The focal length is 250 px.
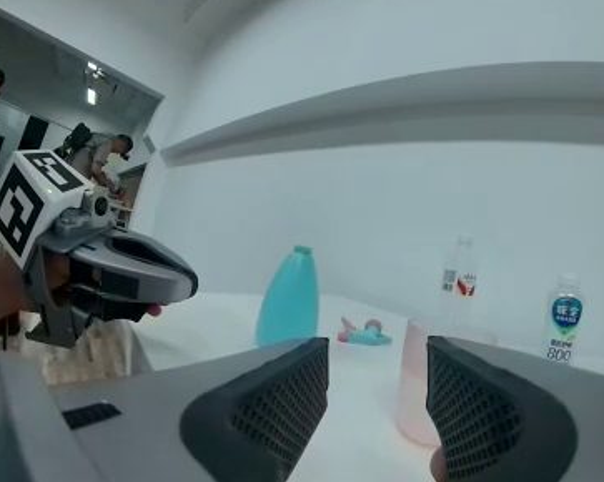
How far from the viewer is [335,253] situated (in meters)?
0.933

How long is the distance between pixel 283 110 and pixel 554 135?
1.127 metres

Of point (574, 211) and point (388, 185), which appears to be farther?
point (388, 185)

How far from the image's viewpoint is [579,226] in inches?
14.77

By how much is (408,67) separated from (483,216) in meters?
0.549

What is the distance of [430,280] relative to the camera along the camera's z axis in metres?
0.662

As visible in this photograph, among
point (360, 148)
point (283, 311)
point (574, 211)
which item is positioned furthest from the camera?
point (360, 148)

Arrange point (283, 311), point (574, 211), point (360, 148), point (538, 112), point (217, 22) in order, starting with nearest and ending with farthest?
point (283, 311) < point (574, 211) < point (538, 112) < point (360, 148) < point (217, 22)

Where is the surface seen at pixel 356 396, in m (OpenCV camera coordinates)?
(0.050, 0.167, 0.244)

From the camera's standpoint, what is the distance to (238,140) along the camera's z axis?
1690 mm

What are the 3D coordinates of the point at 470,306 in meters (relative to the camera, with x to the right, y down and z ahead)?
(0.309, 0.135, 0.399)

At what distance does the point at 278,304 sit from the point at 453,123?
2.562 ft

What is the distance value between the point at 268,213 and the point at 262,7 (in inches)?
85.69

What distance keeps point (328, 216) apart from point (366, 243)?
0.214 metres

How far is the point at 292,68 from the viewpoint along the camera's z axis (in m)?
1.144

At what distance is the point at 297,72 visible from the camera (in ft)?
3.609

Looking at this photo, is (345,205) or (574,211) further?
(345,205)

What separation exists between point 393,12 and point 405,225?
2.971 feet

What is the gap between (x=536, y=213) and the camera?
0.463m

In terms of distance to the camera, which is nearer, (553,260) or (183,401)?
(183,401)

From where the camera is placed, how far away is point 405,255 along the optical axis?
0.733m

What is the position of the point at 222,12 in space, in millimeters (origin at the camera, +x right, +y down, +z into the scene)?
(-1129, -2589, 2348)

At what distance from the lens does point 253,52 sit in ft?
5.223
